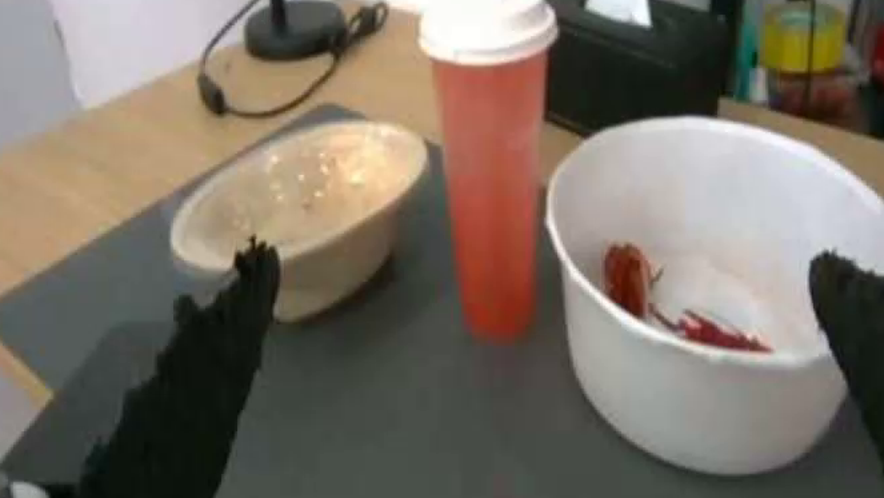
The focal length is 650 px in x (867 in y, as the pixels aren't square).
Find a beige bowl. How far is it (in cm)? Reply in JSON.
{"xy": [299, 206], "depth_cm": 57.8}
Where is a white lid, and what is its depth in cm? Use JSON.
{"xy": [486, 32], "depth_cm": 40.3}
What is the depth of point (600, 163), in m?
0.520
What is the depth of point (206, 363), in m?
0.095
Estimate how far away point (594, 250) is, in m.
0.528
